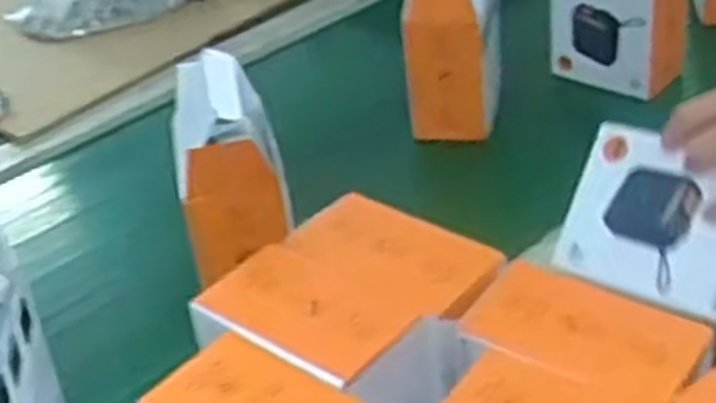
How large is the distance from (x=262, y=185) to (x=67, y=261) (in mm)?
231

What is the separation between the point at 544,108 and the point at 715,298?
395 millimetres

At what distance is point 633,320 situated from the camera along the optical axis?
1.725 ft

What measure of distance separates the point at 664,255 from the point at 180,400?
0.289 metres

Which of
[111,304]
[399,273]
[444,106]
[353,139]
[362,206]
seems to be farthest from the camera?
[353,139]

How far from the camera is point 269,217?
0.646 m

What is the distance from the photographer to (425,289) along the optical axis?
0.557 meters

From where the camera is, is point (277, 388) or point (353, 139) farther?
point (353, 139)

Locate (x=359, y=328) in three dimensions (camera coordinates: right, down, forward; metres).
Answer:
(0.001, 0.064, 0.542)

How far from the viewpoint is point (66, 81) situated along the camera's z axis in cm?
101.6

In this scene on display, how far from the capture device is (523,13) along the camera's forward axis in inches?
37.53

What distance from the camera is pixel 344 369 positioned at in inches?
20.48

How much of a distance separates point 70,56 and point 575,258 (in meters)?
0.623

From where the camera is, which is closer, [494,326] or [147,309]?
[494,326]

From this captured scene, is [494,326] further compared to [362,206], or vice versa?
[362,206]

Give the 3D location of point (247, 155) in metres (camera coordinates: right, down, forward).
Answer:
(-0.066, -0.028, 0.638)

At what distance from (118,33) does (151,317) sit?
1.436 feet

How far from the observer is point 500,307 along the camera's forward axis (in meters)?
0.537

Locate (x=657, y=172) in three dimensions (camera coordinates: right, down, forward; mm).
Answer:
(181, -18, 635)

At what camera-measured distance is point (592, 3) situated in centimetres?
91.4

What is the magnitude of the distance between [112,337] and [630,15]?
0.500 meters

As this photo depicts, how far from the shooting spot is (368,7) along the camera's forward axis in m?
1.130

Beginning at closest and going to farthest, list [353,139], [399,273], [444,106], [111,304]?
[399,273] < [111,304] < [444,106] < [353,139]
